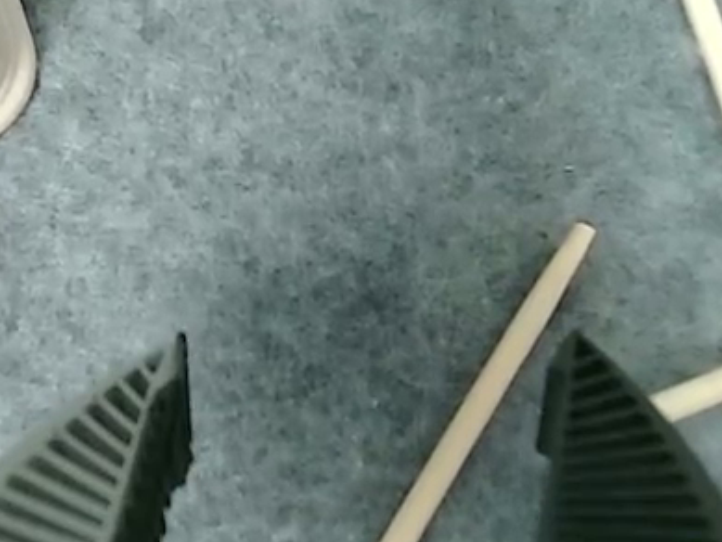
Find the depth of the lone chopstick at pixel 470,438. 15.8 cm.
camera to the spot at pixel 646,507 distance pls 9.2 cm.
Given 36 cm, is the spot at pixel 208,502 nearer the camera than that? Yes.
Let me know the depth of the spot at pixel 357,162. 16.3 cm.
